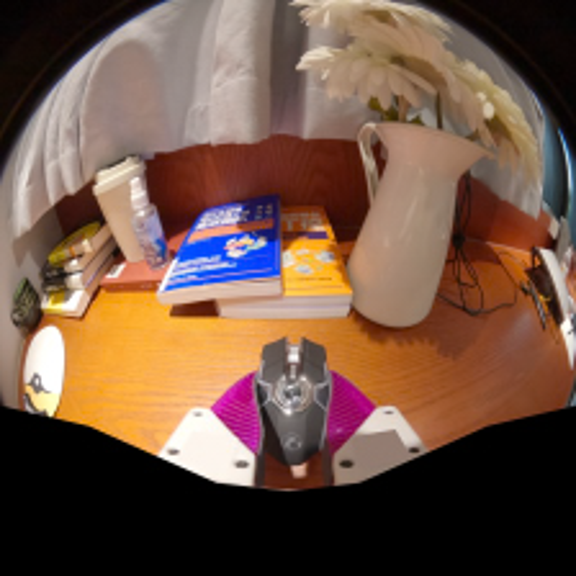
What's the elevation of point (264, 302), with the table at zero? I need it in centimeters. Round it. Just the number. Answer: 3
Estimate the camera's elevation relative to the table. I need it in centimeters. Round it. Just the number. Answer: 21
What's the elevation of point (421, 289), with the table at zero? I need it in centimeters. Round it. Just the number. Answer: 6
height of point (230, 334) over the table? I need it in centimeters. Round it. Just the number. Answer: 0
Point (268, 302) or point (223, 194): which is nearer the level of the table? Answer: point (268, 302)
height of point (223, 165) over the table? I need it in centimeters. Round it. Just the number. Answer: 13
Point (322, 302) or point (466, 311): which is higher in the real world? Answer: point (322, 302)
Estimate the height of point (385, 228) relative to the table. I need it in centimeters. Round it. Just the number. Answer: 11
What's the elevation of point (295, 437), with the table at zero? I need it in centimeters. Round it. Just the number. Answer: 8
